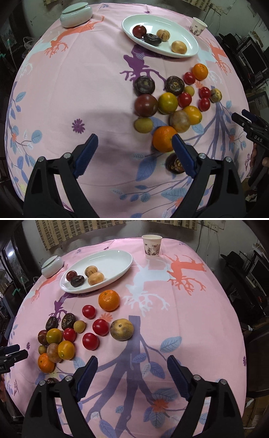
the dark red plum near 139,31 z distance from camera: 222 mm.
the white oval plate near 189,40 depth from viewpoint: 278 mm.
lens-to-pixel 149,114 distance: 167 mm.
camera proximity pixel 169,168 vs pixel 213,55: Pixel 169,168.
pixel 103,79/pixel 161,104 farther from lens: Pixel 103,79.
